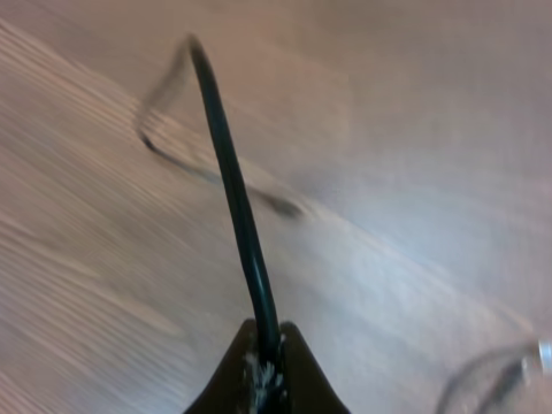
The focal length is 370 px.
the depth at the surface at (x=192, y=16) in inches? Format: JSON
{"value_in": 14.4}

Where along the depth axis is the surface at (x=51, y=236), counting from the camera in inches? Format: JSON
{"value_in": 13.7}

Distance between the surface at (x=51, y=236) and the surface at (x=215, y=289) please
(Unit: inches) Format: JSON
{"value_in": 6.4}

Looking at this photo, what's the depth of the surface at (x=115, y=174) in inches? Format: JSON
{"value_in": 13.8}

Estimate the camera's range to the surface at (x=215, y=289). (Unit: inches) Format: JSON
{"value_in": 13.2}

Depth estimate for the surface at (x=330, y=108), please. (Unit: inches) Format: JSON
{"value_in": 13.7}

the depth at the surface at (x=312, y=340) in inches? Format: JSON
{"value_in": 12.9}

distance from camera to the surface at (x=273, y=91) in inches? Format: JSON
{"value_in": 13.9}

